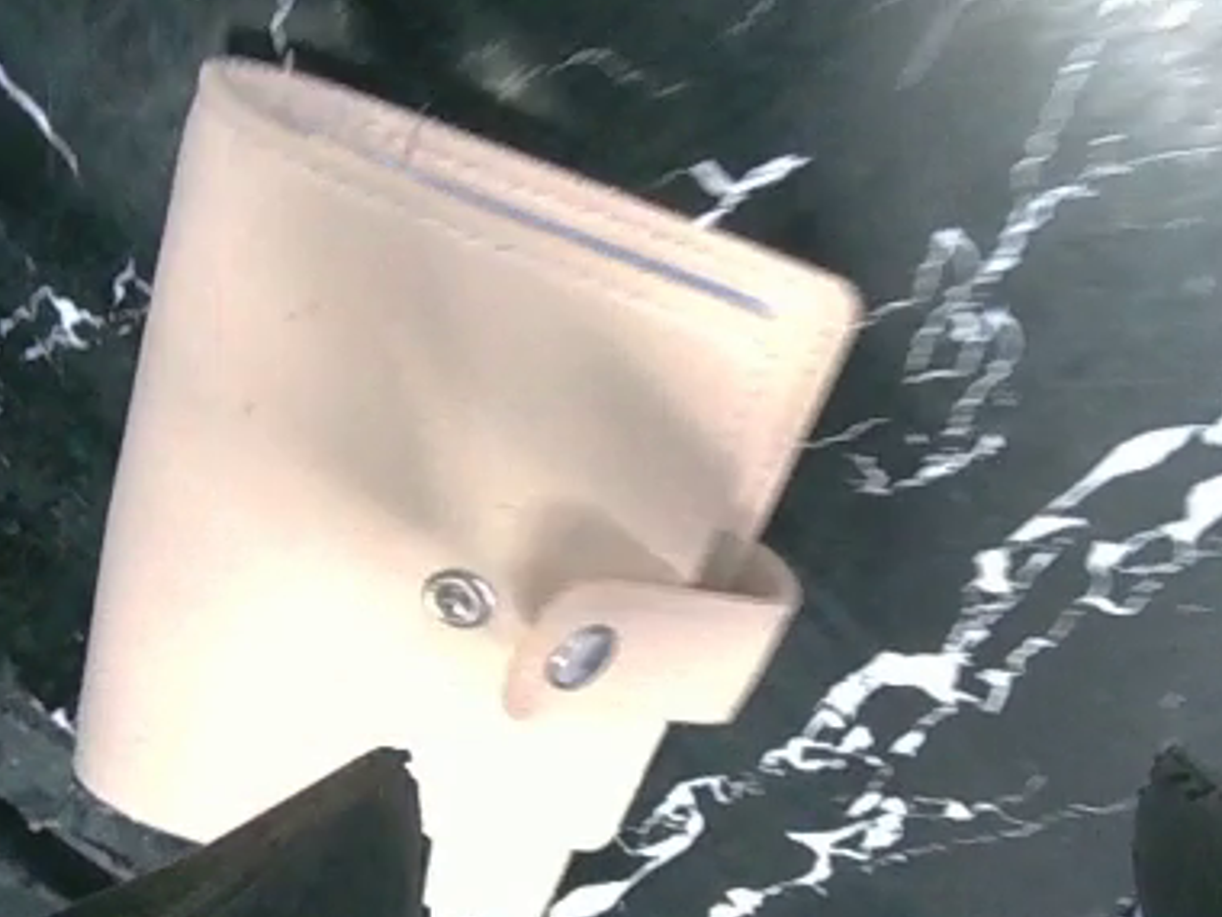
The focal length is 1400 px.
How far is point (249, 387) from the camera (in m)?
0.165
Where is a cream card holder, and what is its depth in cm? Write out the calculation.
Pixel: (483, 378)
Edge pixels: (130, 418), (781, 633)
Apparent span = sqrt((781 - 130)^2 + (633 - 418)^2) = 686 px
Actual span ≈ 8.7 cm
Distance from the camera = focal length * actual span / apparent span = 1400 * 8.7 / 686 = 17.8 cm
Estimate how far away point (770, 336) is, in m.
0.165
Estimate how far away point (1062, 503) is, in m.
0.203
